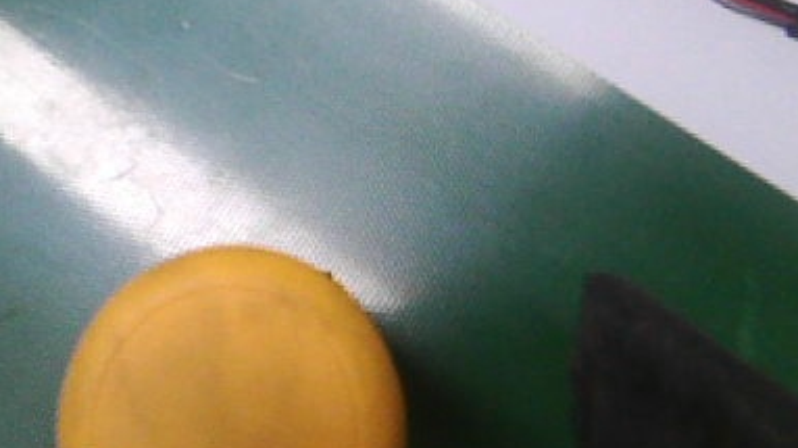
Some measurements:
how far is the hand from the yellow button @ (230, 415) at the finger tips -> Approx. 1.1 centimeters
